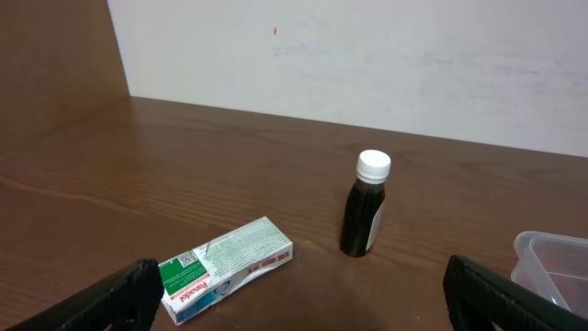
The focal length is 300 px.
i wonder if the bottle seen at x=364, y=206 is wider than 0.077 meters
No
